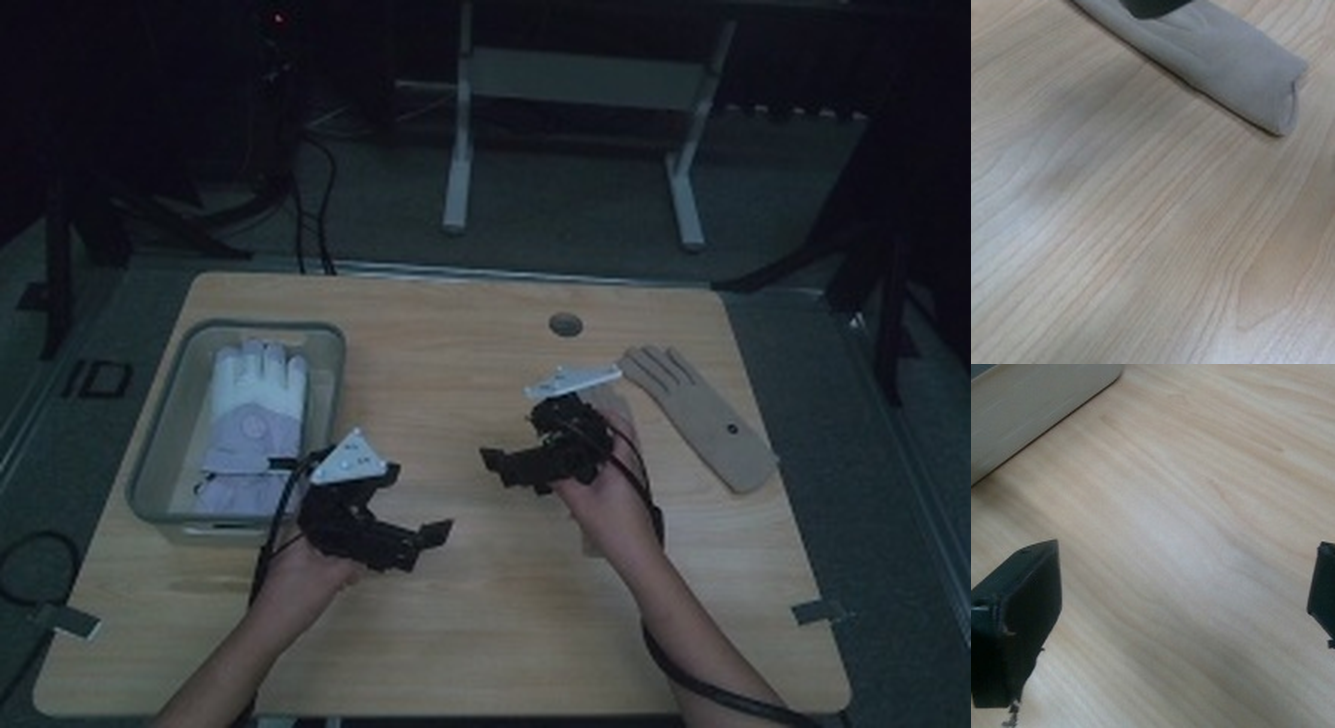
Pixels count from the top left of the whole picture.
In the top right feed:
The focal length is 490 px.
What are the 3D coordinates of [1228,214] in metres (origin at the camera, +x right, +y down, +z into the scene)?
(0.036, 0.016, 0.247)

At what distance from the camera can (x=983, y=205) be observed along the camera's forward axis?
206 millimetres

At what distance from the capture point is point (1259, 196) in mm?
262

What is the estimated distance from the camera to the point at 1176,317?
0.205m

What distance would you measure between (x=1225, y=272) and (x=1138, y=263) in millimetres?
41

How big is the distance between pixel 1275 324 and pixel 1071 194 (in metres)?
0.106

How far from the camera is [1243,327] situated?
0.212m

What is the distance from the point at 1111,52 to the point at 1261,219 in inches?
5.25

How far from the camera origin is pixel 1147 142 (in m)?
0.259

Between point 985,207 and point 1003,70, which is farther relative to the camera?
point 1003,70

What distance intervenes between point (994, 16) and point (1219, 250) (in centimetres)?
19.0

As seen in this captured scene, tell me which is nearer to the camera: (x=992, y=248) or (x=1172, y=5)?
(x=1172, y=5)

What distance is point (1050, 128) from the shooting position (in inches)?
9.60

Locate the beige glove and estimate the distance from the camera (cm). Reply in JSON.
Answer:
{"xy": [1178, 30], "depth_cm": 31.1}

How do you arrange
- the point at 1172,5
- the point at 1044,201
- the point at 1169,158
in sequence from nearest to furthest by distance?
the point at 1172,5 → the point at 1044,201 → the point at 1169,158

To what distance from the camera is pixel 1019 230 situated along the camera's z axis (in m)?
0.204

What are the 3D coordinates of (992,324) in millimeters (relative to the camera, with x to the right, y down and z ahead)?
(-60, 53, 178)

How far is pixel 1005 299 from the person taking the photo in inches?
7.27
